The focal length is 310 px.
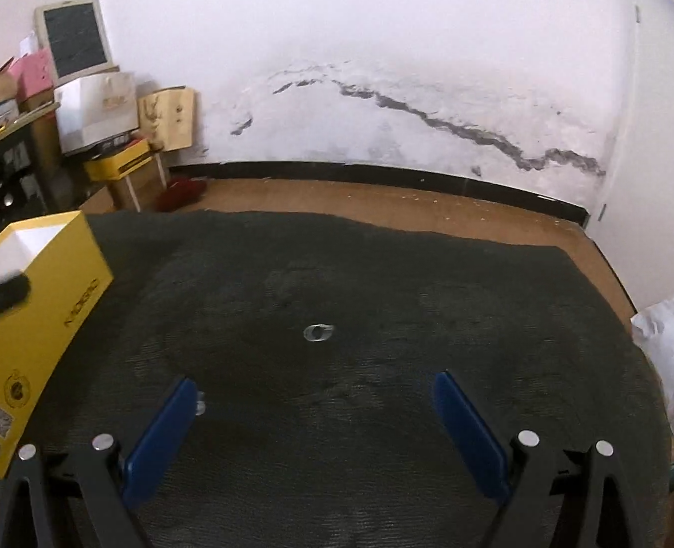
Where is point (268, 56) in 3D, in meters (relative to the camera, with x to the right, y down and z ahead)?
(-0.306, -1.051, 1.180)

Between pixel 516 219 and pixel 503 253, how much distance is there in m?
1.21

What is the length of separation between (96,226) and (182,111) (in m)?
1.19

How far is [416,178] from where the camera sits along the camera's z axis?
1.48 metres

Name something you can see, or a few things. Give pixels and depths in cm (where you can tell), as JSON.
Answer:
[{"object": "yellow box", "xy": [46, 325]}, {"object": "desk", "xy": [365, 465], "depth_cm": 18.5}, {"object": "small silver ring", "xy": [318, 332]}]

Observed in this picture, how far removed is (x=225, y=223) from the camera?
1.377ft

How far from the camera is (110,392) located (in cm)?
21.1

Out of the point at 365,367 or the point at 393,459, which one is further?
the point at 365,367

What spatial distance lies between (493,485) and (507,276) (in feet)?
1.09

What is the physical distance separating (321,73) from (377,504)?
152.3cm

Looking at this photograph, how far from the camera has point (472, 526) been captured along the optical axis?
14.4 cm

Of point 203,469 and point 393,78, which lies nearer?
point 203,469

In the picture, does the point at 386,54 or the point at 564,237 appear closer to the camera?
the point at 386,54

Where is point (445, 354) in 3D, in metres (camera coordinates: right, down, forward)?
(0.099, 0.071, 0.259)

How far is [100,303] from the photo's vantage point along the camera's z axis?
0.968 feet

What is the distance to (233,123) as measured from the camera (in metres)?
1.43

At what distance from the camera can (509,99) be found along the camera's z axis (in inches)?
44.09

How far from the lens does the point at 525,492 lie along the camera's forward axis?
47mm
